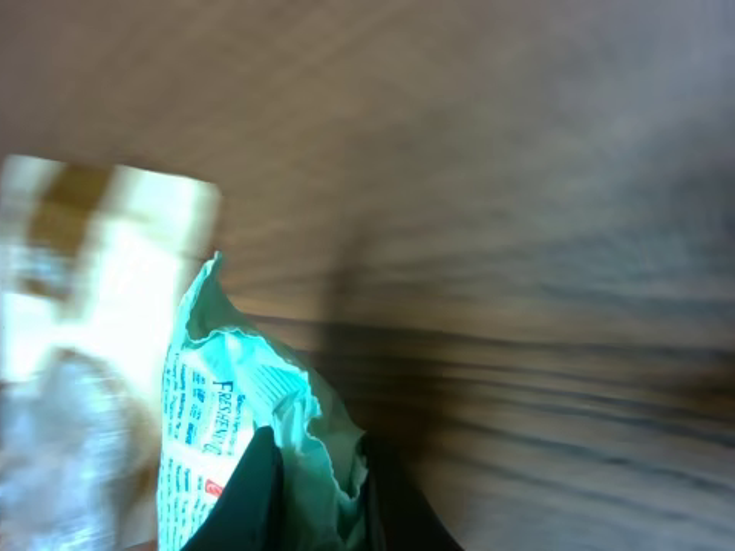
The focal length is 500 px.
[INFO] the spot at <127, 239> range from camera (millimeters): 176
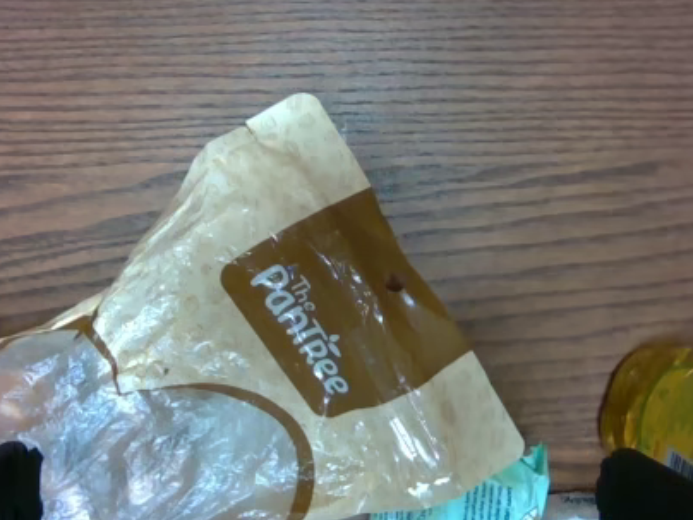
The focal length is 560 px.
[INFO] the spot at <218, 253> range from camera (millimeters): 190
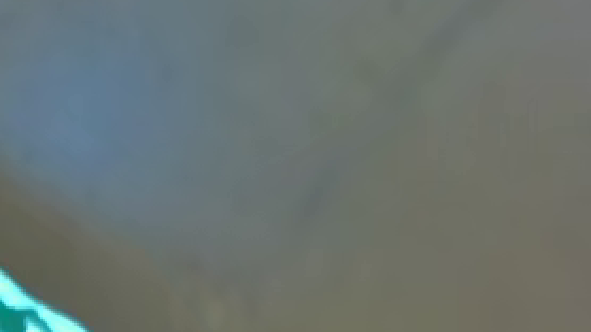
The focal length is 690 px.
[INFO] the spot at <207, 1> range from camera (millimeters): 223
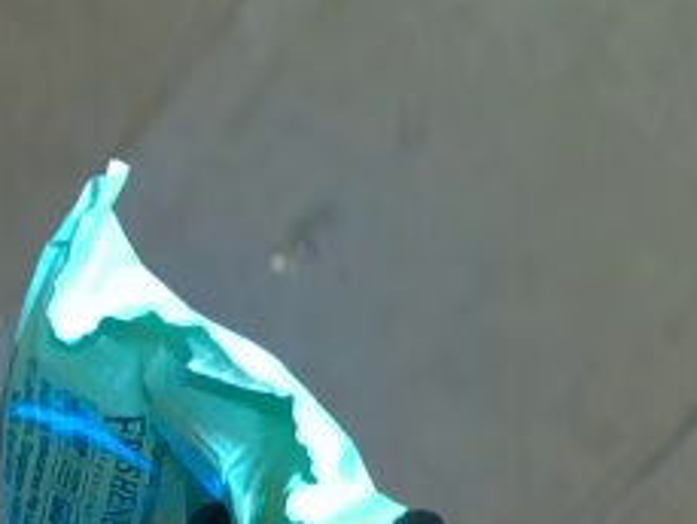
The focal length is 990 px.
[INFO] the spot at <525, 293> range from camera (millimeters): 225
